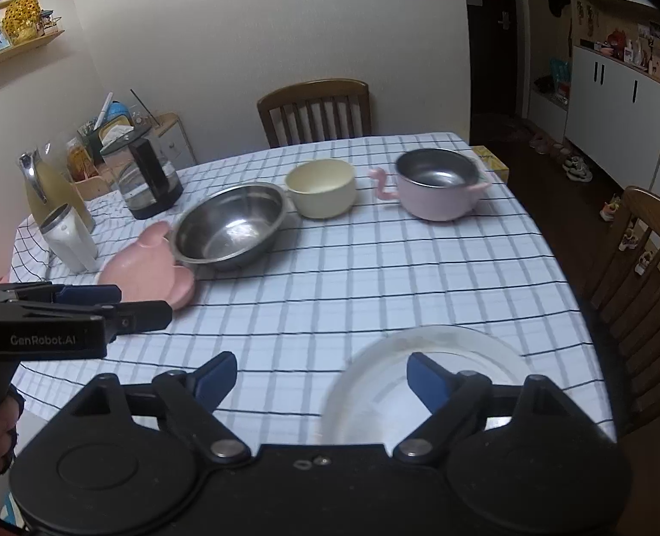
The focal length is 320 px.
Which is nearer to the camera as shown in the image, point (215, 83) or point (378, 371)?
point (378, 371)

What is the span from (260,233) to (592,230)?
6.285 ft

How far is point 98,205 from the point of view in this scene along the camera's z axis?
2.483 feet

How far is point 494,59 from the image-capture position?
2217 millimetres

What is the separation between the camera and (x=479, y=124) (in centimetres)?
252.2

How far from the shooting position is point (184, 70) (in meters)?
1.075

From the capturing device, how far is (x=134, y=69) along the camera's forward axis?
3.361 feet

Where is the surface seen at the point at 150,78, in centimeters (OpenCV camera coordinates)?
(-79.3, -86.2, 107.5)

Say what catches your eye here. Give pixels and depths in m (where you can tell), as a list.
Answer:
- yellow jug (51,191)
- glass kettle (149,178)
- white cup (70,239): 0.457 m
- cream bowl (321,187)
- large steel bowl (232,228): 0.520 m
- white plate (378,401): 0.274 m

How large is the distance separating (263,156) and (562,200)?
74.90 inches

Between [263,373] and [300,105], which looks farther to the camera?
[300,105]

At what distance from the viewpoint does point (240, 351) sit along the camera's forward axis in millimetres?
347

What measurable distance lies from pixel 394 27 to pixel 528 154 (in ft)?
5.632

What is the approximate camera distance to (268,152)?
72.9cm

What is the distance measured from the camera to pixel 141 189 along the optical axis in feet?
1.910

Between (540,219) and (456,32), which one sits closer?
(456,32)

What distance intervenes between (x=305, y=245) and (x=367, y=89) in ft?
3.166

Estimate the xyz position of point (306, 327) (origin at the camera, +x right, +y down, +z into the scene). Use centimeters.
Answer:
(-2.7, 6.7, 35.9)
